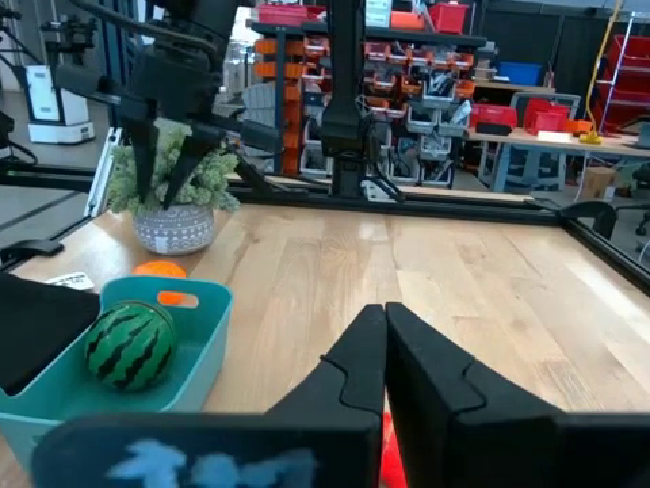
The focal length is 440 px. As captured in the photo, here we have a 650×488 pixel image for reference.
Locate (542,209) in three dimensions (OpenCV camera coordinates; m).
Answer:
(0.365, -0.058, 0.724)

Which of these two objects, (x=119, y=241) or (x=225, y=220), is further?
(x=225, y=220)

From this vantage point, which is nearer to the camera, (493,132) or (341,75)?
(341,75)

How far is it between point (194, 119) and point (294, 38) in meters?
2.124

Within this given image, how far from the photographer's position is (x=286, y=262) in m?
0.524

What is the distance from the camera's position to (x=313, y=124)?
7.665ft

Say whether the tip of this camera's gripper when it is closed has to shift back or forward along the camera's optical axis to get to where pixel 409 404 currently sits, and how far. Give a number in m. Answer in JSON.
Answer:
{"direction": "back", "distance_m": 0.032}

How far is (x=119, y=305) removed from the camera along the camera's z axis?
0.308m

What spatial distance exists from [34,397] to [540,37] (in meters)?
4.067

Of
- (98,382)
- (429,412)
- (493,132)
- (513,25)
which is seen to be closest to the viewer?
(429,412)

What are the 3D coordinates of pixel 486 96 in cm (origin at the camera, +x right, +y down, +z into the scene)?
(112.9, -102.5, 302.3)

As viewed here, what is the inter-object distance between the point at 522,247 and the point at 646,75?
3.904 meters

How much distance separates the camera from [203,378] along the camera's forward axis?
28.6cm

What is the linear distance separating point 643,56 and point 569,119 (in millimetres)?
1967

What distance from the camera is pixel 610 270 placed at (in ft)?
1.814

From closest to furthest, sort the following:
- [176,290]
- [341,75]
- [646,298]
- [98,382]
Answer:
[98,382]
[176,290]
[646,298]
[341,75]

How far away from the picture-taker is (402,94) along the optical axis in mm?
2050

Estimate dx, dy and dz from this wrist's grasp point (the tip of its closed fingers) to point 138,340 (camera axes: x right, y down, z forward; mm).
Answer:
(-136, 45, 182)

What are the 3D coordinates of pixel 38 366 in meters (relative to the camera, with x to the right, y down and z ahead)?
(-0.203, 0.087, 0.316)

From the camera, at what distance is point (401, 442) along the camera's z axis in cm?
8.3

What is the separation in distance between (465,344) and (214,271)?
0.274m

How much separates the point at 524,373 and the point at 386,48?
193.7 cm

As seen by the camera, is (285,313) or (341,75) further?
(341,75)

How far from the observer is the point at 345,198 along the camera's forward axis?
709 mm

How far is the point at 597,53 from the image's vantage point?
3386mm

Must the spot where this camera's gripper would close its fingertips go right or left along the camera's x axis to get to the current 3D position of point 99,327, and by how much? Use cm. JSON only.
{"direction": "left", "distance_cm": 16.2}

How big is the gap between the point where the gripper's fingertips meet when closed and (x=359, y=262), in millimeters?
429
